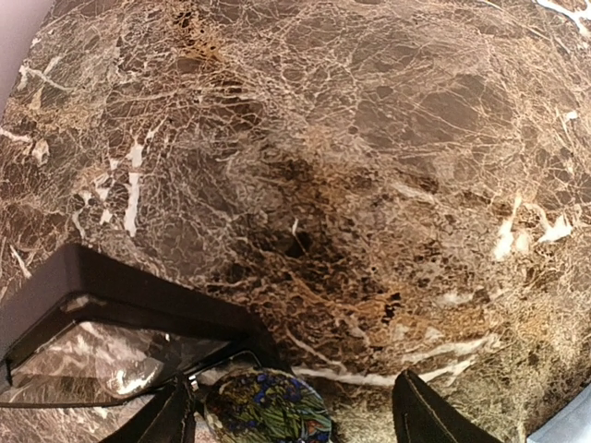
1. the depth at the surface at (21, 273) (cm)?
12.6 centimeters
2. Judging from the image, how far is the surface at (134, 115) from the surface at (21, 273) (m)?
0.105 meters
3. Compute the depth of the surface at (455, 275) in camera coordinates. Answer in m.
0.102 meters
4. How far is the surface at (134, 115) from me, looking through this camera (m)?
0.122 meters
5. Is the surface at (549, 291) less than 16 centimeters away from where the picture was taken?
yes
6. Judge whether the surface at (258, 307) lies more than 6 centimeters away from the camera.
yes
